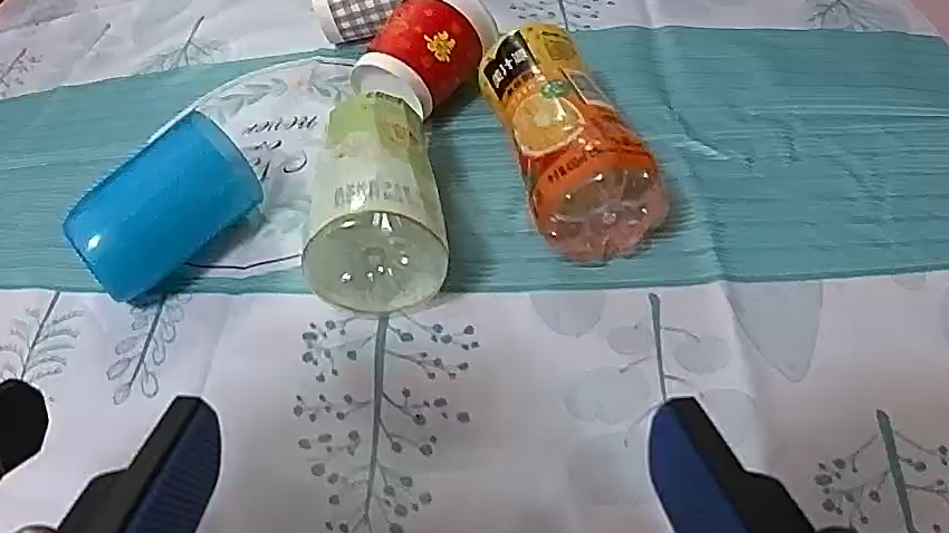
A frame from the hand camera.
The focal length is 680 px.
<question>Which of the two gets the larger horizontal pixel coordinate, the orange juice bottle near (x=573, y=153) or the pale green bottle near (x=377, y=214)?
Options: the orange juice bottle | the pale green bottle</question>
<answer>the orange juice bottle</answer>
<question>Of the two ends of the x-interval covering the orange juice bottle near (x=573, y=153) and the pale green bottle near (x=377, y=214), which, left or right, is set by the orange juice bottle near (x=573, y=153)?
Options: right | left</question>
<answer>right</answer>
<question>Plotting raw top-origin pixel (x, y) centers on a standard y-up chart, which point sits nearer the chart's bottom, the pale green bottle near (x=377, y=214) or the red paper cup?
Options: the red paper cup | the pale green bottle</question>
<answer>the red paper cup</answer>
